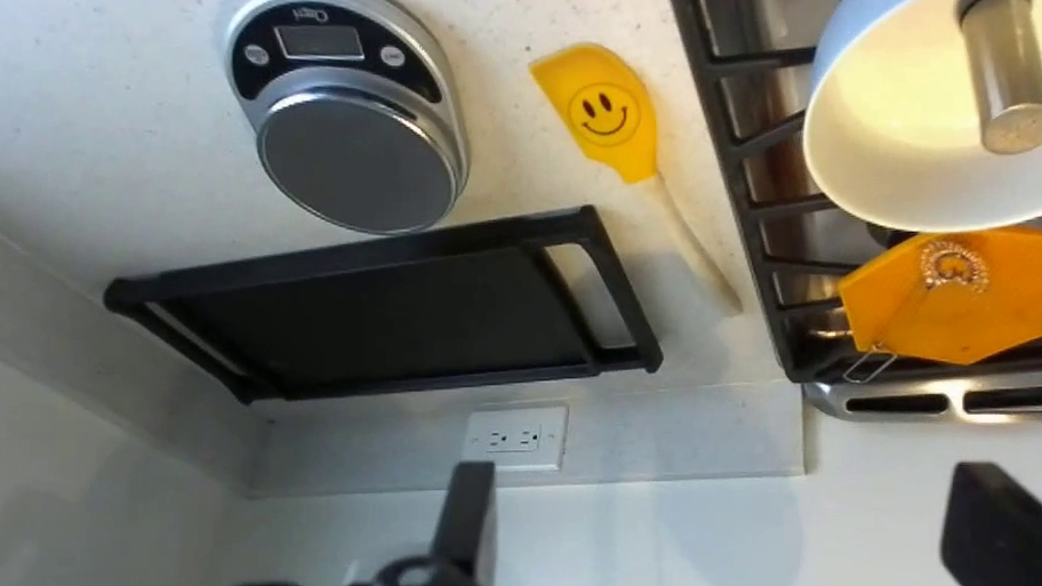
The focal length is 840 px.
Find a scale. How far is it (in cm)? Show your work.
Location: (335, 57)
Edge pixels: (254, 131), (451, 81)
Apparent size = √((451 - 254)² + (131 - 81)²) = 203 px
Real size ≈ 12.7 cm
Distance = focal length · real size / apparent size = 840 · 12.7 / 203 = 52.6 cm
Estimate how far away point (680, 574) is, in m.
0.844
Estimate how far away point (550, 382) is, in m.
0.940
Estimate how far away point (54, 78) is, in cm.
54.5
